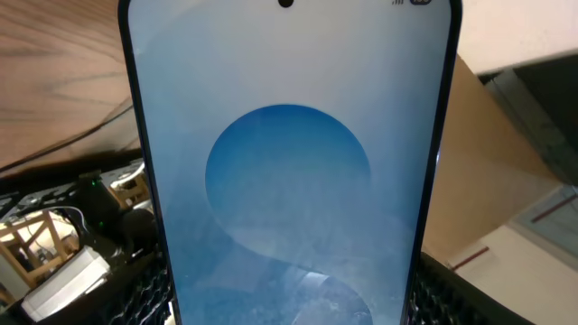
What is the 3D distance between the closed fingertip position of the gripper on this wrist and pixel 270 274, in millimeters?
8

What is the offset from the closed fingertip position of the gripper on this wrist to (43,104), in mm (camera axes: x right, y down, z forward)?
(-239, -91, 186)

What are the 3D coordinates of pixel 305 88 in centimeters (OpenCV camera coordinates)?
(0.3, -1.8, 7.1)

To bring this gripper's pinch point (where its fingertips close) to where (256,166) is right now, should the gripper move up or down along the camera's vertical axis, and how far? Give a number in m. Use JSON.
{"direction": "up", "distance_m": 0.033}

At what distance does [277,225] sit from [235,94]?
0.037m

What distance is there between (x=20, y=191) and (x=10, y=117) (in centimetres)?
14.2

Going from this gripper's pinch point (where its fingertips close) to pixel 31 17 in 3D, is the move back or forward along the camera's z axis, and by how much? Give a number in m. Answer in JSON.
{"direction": "forward", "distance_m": 0.104}

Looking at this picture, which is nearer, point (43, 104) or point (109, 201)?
point (43, 104)

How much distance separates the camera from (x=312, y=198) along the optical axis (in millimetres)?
80

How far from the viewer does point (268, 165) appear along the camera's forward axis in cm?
7.8

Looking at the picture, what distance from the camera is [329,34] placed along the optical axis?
0.067 meters

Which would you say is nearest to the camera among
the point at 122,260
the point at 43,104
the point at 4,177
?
the point at 43,104

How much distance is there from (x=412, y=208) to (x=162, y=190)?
0.069 m

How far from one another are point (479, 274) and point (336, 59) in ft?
9.899

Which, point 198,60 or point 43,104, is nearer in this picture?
point 198,60

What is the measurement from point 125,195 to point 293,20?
1.637 ft

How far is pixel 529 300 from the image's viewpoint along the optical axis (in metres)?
1.939

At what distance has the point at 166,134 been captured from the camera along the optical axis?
7.6 centimetres

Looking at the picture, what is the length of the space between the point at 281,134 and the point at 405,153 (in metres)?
0.032

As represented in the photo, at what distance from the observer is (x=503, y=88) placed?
83.8cm

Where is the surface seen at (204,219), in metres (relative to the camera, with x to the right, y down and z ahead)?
(-0.025, 0.016, 0.083)

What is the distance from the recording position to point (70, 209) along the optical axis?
0.419m

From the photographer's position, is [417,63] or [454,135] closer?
[417,63]

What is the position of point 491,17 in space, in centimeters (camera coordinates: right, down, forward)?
(43.8, -31.8, 63.4)

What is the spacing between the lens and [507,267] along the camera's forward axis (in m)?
2.321

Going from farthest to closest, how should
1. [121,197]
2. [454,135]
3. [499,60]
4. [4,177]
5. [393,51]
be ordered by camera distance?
[454,135], [499,60], [121,197], [4,177], [393,51]

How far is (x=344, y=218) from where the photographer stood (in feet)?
0.267
